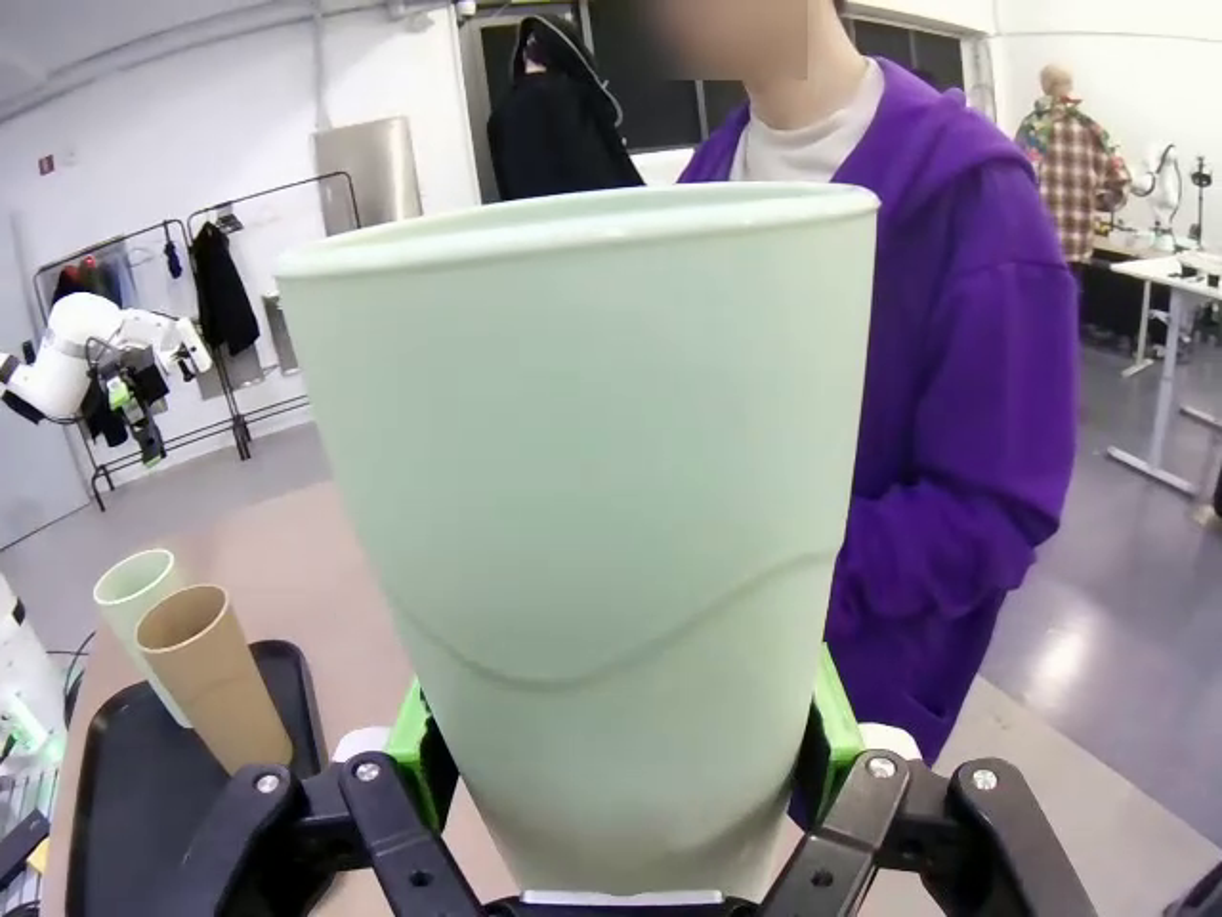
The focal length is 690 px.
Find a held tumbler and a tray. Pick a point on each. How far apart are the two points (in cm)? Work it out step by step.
Held tumbler: pixel (592, 497), depth ~ 6.7 cm
Tray: pixel (96, 765), depth ~ 49.1 cm
Difference across the image ~ 57.5 cm
Depth difference = 49.1 - 6.7 = 42.4 cm
Total distance = sqrt(difference across the image**2 + depth difference**2) = sqrt(57.5**2 + 42.4**2) = 71.4 cm
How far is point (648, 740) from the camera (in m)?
0.087
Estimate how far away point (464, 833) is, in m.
0.438
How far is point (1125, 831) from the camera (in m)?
1.085
